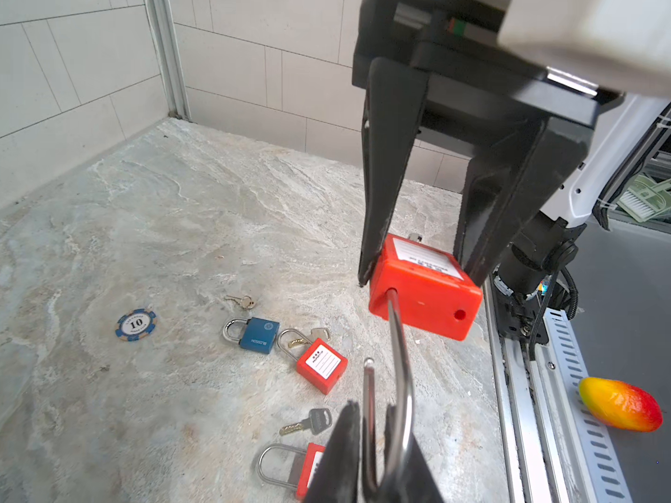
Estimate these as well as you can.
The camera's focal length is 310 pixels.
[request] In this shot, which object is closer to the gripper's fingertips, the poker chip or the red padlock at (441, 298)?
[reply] the red padlock
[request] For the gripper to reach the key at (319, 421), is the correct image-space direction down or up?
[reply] down
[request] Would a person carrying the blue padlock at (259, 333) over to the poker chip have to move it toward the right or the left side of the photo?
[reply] left
